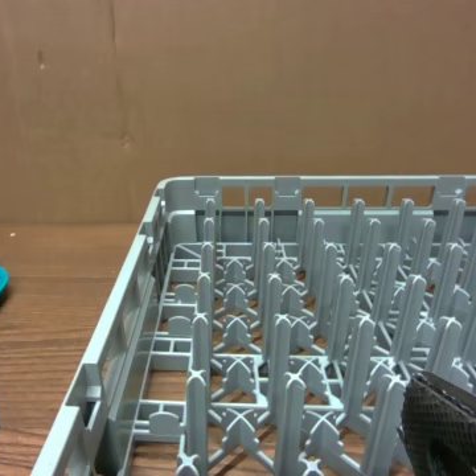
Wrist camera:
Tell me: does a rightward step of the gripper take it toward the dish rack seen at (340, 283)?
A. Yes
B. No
A
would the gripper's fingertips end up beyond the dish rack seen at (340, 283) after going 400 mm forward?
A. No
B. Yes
B
